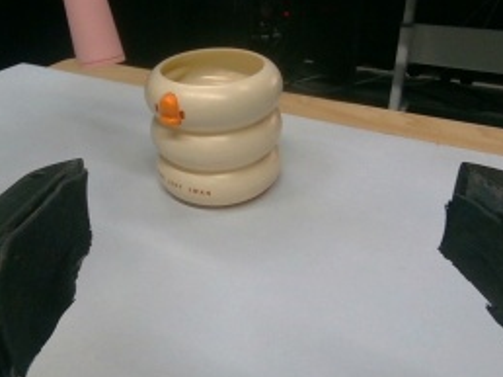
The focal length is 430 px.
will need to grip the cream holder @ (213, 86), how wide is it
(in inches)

About 3.8 in

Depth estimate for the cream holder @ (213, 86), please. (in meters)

About 0.283 m

